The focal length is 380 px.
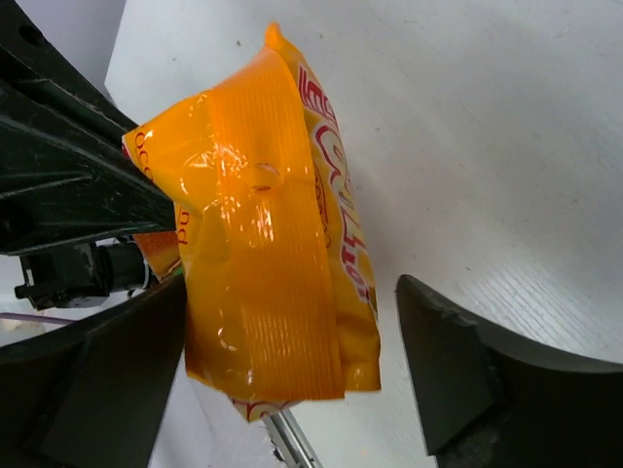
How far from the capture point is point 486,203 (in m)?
0.231

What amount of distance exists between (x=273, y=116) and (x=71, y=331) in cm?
7.1

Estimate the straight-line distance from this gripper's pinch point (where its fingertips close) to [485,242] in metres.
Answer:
0.141

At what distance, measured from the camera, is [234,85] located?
0.339 feet

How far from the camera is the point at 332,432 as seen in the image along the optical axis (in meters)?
0.329

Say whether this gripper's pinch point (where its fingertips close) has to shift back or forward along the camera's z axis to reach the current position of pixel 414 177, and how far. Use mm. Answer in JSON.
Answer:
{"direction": "forward", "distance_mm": 111}

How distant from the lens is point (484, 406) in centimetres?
7.7

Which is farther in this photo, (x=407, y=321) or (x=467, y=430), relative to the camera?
(x=407, y=321)

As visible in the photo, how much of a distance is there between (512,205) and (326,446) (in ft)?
0.834

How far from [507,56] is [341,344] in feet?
0.671

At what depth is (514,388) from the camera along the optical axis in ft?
0.216

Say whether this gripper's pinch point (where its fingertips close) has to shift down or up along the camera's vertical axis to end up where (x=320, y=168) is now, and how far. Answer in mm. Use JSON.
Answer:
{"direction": "up", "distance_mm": 36}

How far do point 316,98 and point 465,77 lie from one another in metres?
0.151

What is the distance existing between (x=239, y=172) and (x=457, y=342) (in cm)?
6.8

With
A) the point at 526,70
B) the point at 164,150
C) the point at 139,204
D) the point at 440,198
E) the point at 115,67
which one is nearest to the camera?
the point at 164,150

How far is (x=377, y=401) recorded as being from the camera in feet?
0.969

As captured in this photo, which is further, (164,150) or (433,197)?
(433,197)

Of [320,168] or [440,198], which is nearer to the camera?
[320,168]

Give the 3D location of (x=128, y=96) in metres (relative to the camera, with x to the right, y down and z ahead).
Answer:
(-0.258, -0.201, 0.530)

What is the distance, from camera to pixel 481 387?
7.8 cm

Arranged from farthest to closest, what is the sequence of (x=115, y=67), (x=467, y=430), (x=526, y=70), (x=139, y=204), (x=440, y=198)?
(x=115, y=67), (x=440, y=198), (x=526, y=70), (x=139, y=204), (x=467, y=430)

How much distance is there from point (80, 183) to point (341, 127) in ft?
0.682

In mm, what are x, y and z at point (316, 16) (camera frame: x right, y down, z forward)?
(4, -179, 303)

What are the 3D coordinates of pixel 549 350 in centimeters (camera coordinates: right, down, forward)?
(4.9, 2.3, 7.8)

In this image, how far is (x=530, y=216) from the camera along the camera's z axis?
216 millimetres

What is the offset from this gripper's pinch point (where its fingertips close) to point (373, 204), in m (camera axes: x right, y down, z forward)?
(0.052, -0.043, 0.134)

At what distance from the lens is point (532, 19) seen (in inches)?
8.12
